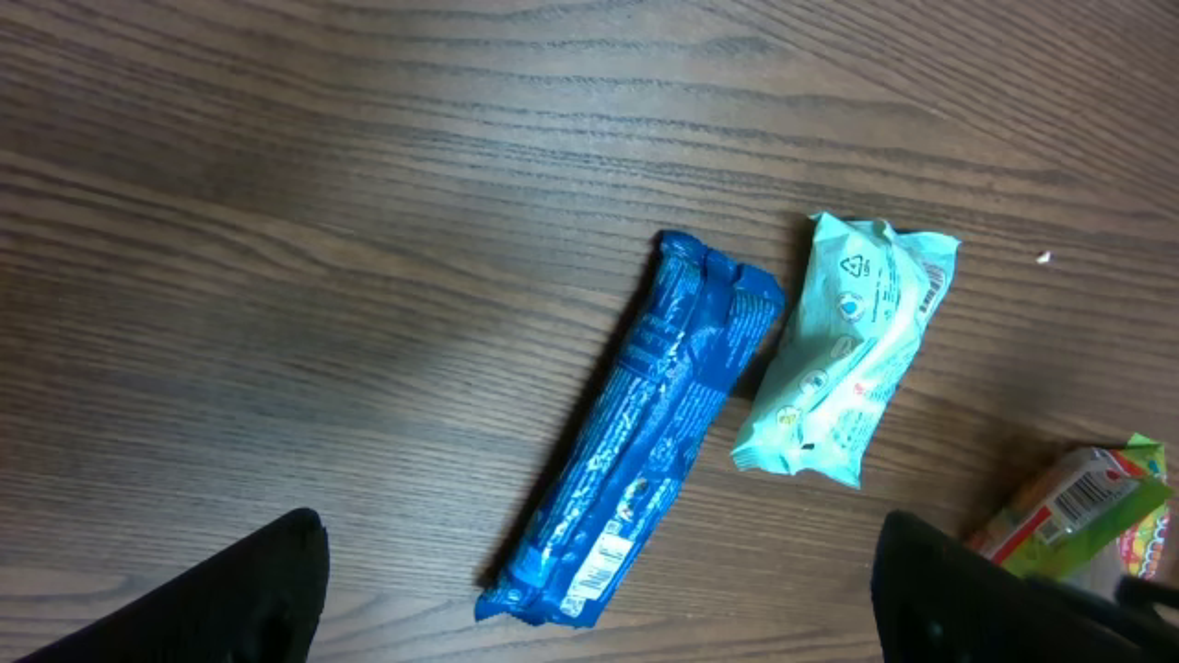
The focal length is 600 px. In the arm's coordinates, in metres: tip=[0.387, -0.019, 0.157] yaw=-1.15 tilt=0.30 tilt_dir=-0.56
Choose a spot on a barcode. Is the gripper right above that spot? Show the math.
Barcode: at (612, 546)
Going straight down, the gripper lands at: (492, 301)
Gap right in the picture ≈ 0.047 m
Gap up in the picture ≈ -0.110 m
Picture right, in the arm's axes = (cos(yaw), sin(yaw)) = (cos(-1.15), sin(-1.15)) = (0.408, -0.913)
Picture up, in the arm's axes = (-sin(yaw), cos(yaw)) = (0.913, 0.408)
Move = gap right × picture right + gap up × picture up = 0.047 × (0.408, -0.913) + (-0.110) × (0.913, 0.408) = (-0.081, -0.088) m
New position = tip + move = (0.387, -0.019) + (-0.081, -0.088) = (0.306, -0.107) m
Length of the move = √((-0.081)² + (-0.088)²) = 0.120 m
Lined up (within 0.02 m)? 0.120 ≥ 0.02, so no
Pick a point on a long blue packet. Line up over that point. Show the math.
Long blue packet: at (719, 301)
Going straight down, the gripper lands at: (492, 301)
Gap right in the picture ≈ 0.092 m
Gap up in the picture ≈ 0.002 m
Picture right, in the arm's axes = (cos(yaw), sin(yaw)) = (cos(-1.15), sin(-1.15)) = (0.408, -0.913)
Picture up, in the arm's axes = (-sin(yaw), cos(yaw)) = (0.913, 0.408)
Move = gap right × picture right + gap up × picture up = 0.092 × (0.408, -0.913) + 0.002 × (0.913, 0.408) = (0.039, -0.083) m
New position = tip + move = (0.387, -0.019) + (0.039, -0.083) = (0.426, -0.102) m
Length of the move = √(0.039² + (-0.083)²) = 0.092 m
Lined up to begin with (within 0.02 m)? 0.092 ≥ 0.02, so no
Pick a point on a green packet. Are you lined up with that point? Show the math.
Green packet: at (1098, 494)
Going straight down, the gripper lands at: (492, 301)
Gap right in the picture ≈ 0.338 m
Gap up in the picture ≈ -0.123 m
Picture right, in the arm's axes = (cos(yaw), sin(yaw)) = (cos(-1.15), sin(-1.15)) = (0.408, -0.913)
Picture up, in the arm's axes = (-sin(yaw), cos(yaw)) = (0.913, 0.408)
Move = gap right × picture right + gap up × picture up = 0.338 × (0.408, -0.913) + (-0.123) × (0.913, 0.408) = (0.026, -0.359) m
New position = tip + move = (0.387, -0.019) + (0.026, -0.359) = (0.413, -0.378) m
Length of the move = √(0.026² + (-0.359)²) = 0.360 m
Lined up (within 0.02 m)? 0.360 ≥ 0.02, so no
